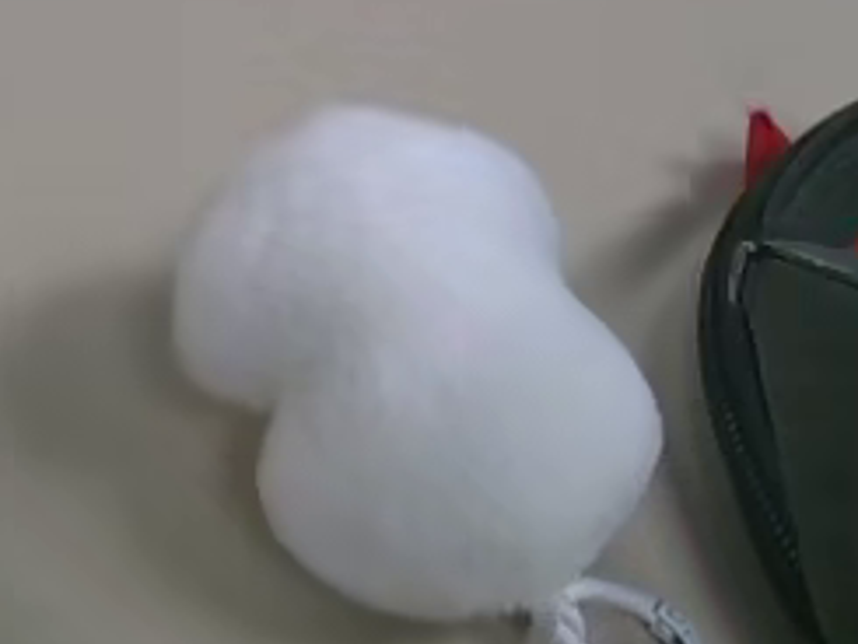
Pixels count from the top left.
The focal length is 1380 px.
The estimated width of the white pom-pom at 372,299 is 4.1 cm.
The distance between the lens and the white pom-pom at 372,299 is 15.9 cm.
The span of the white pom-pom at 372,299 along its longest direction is 6.4 cm.
